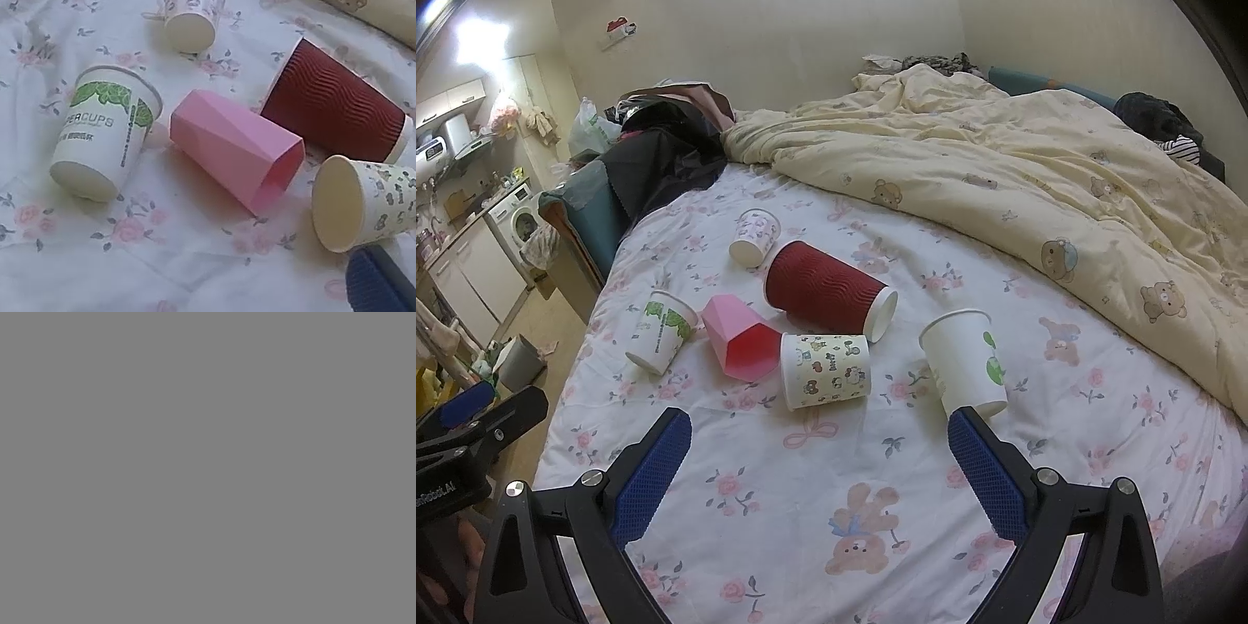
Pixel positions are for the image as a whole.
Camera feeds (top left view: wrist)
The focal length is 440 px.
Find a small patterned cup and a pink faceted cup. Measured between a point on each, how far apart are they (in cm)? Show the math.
Small patterned cup: at (193, 9), depth ≈ 43.0 cm
Pink faceted cup: at (233, 149), depth ≈ 30.8 cm
Difference in the image plane ≈ 13.3 cm
Depth difference = 43.0 − 30.8 = 12.2 cm
Straight-line distance = √(difference in the image plane² + depth difference²) = √(13.3² + 12.2²) = 18.0 cm
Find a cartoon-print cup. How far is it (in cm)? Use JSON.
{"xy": [367, 202], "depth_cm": 26.5}
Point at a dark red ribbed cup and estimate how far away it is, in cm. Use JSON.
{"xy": [331, 112], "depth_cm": 34.9}
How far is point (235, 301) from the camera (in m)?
0.273
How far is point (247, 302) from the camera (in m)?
0.273
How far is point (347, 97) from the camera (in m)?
0.348
